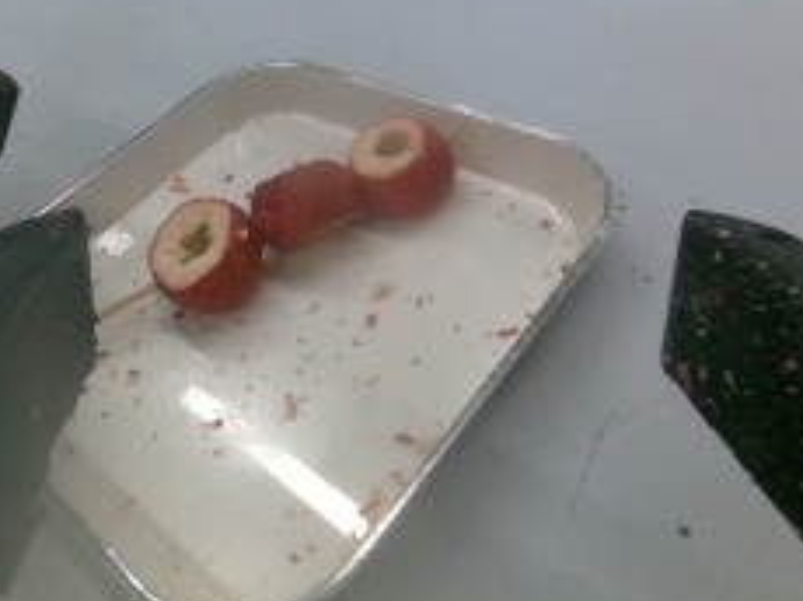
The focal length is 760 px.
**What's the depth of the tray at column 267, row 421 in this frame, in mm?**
About 180 millimetres.

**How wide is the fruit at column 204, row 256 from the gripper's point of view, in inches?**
About 1.2 inches.

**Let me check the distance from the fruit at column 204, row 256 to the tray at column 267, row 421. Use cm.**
About 4.5 centimetres.

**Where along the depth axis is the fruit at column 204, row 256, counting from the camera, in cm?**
About 19.7 centimetres.

